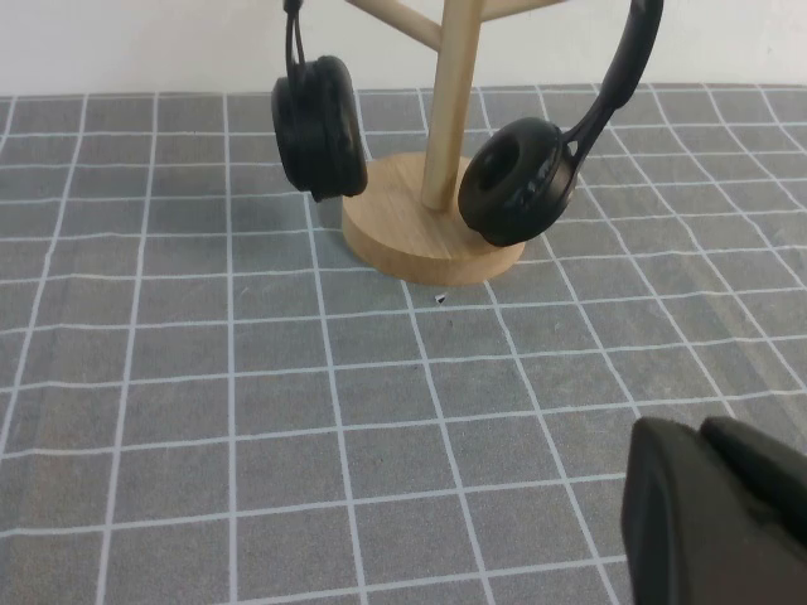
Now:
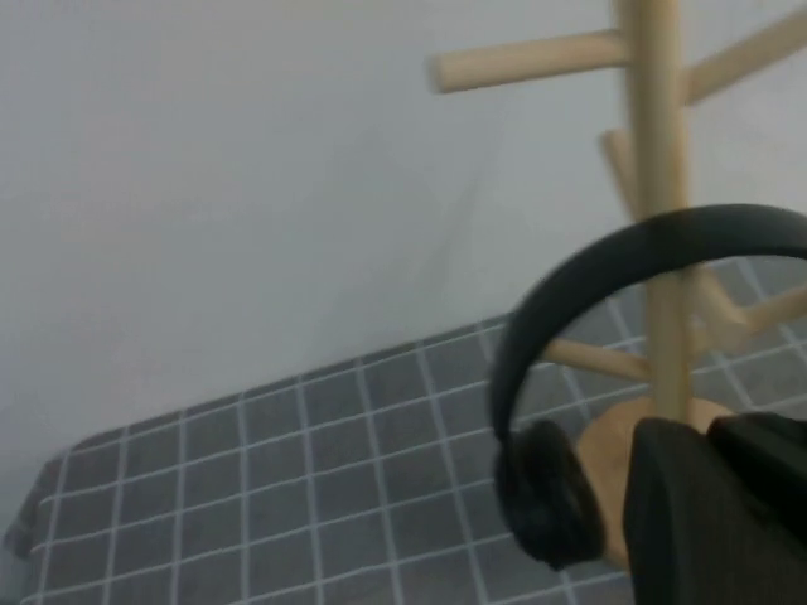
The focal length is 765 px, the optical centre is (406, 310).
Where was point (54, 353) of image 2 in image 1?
out of view
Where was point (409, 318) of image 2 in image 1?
[221, 55]
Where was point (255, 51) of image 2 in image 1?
out of view
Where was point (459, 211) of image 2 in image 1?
out of view
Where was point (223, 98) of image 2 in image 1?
out of view
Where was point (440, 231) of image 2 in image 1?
out of view
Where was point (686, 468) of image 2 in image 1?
on the gripper
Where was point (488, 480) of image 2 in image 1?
[263, 195]
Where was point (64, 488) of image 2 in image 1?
out of view
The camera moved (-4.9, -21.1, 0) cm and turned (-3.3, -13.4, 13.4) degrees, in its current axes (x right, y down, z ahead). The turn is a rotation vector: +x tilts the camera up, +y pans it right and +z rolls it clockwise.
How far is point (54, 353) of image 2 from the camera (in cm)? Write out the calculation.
In image 1: out of view, so can't triangulate
Estimated depth ≈ 57.9 cm
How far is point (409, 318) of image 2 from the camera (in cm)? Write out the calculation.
In image 1: (221, 55)
Lens distortion: small
Without the rotation = (221, 55) rotated by (3.3, 13.4, -13.4) degrees = (342, 45)
Parallax in y = 45 - 318 = -273 px
Pixels from centre = 45 - 310 = -265 px
Depth = (focal length × move down - pixels from centre × move ahead) / parallax = (765 × (-21.1) - (-265) × 0) / (-273) = (-16141.5 - 0) / (-273) = -16141.5 / (-273) = 59.1 cm
